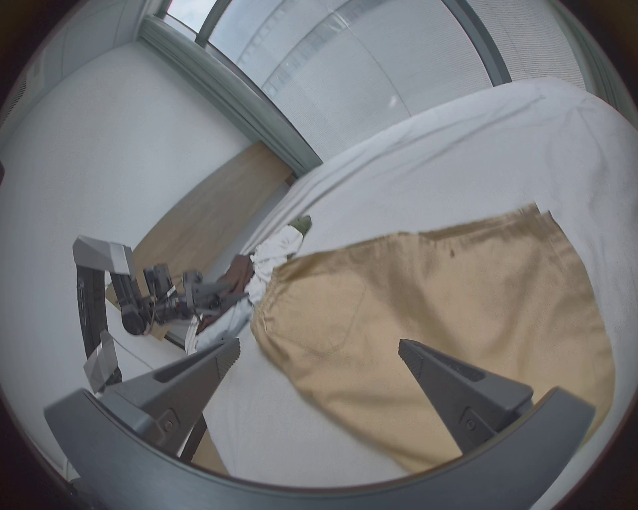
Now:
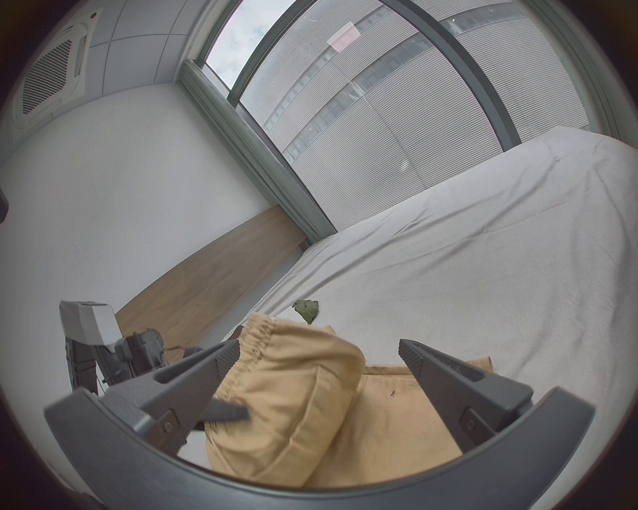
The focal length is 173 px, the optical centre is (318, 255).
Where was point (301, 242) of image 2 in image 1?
[287, 177]
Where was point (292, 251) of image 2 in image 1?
[279, 187]
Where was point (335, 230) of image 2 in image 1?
[321, 161]
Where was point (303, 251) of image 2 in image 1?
[290, 185]
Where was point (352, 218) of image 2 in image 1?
[338, 148]
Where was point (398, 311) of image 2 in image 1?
[385, 204]
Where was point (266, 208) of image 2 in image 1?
[248, 145]
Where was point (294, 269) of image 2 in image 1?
[284, 202]
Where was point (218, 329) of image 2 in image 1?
[216, 269]
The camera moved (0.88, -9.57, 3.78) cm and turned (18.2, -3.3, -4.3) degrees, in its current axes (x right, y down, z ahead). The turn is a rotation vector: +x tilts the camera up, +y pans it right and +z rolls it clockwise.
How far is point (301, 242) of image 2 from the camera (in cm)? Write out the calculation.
Match in image 1: (287, 177)
Lens distortion: small
Without the rotation = (287, 177) rotated by (-18.2, 3.3, 4.3) degrees = (303, 235)
Shift in y = 235 - 242 = -7 px, too small to triangulate
Depth ≈ 145.6 cm
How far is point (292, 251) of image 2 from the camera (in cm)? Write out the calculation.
Match in image 1: (279, 187)
Lens distortion: small
Without the rotation = (279, 187) rotated by (-18.2, 3.3, 4.3) degrees = (295, 243)
Shift in y = 243 - 251 = -8 px, too small to triangulate
Depth ≈ 139.2 cm
